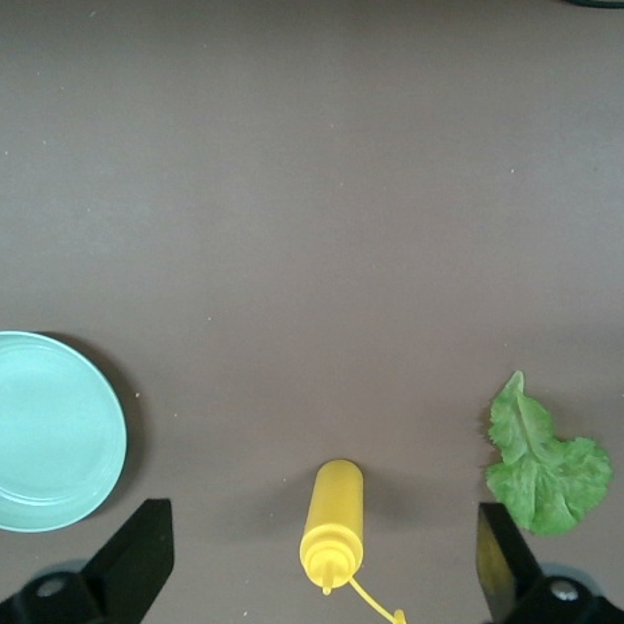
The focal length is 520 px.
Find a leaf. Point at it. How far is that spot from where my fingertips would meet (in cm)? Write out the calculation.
Where the fingertips would meet: pixel (329, 514), depth ≈ 16.4 cm
Leaf: pixel (550, 480), depth ≈ 51.2 cm
Ahead = object depth - fingertip depth = 51.2 - 16.4 = 34.8 cm
Right of the fingertips ≈ 19.5 cm
Down from the fingertips ≈ 9.4 cm
Total distance = √(ahead² + right² + down²) = √(34.8² + 19.5² + 9.4²) = 41.0 cm
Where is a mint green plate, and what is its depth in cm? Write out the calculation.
Pixel: (27, 420)
Edge pixels: (28, 332), (28, 530)
Span in the image = 530 - 332 = 198 px
True span ≈ 19.7 cm
Depth = focal length × true span / span in the image = 520 × 19.7 / 198 = 51.7 cm
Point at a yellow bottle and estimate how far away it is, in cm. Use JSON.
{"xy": [331, 543], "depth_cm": 37.6}
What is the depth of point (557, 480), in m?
0.512
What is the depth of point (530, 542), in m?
0.530
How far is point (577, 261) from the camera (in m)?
0.490
